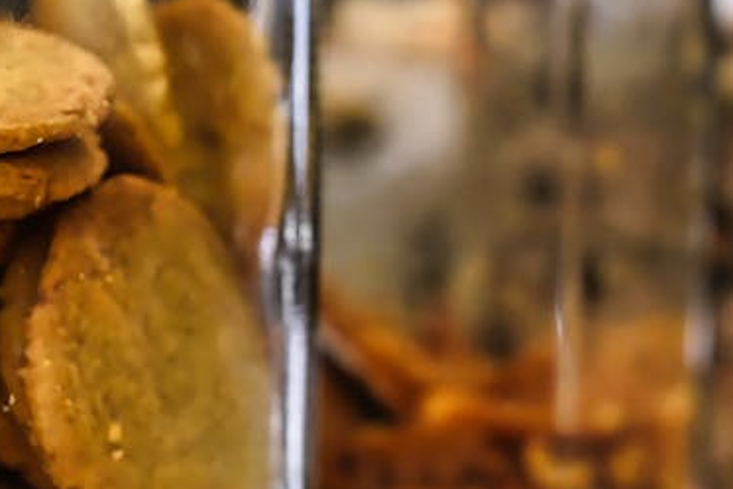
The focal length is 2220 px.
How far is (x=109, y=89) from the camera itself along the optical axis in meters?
0.52

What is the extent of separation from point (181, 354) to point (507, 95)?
0.21m

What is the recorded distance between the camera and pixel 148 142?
1.76 ft

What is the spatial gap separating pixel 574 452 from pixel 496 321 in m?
0.05

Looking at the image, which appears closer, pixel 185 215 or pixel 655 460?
pixel 185 215

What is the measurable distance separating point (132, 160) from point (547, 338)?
0.23 meters

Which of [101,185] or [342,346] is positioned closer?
[101,185]

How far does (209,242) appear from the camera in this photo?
562mm

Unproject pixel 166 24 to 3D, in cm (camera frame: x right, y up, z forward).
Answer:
(-5, 5, 55)

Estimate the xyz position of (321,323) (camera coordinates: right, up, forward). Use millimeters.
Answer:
(-14, -25, 697)

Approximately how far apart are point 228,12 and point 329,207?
152mm

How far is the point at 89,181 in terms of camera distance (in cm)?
51

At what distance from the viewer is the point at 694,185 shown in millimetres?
772

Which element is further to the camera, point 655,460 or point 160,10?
point 655,460

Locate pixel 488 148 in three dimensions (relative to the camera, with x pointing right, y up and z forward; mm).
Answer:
(39, 31, 717)

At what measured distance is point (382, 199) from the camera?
2.34ft

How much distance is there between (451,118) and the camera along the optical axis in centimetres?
71

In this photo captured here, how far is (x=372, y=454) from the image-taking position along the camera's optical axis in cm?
69

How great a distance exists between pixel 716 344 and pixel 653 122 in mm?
128

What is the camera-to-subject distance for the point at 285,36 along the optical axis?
60 cm
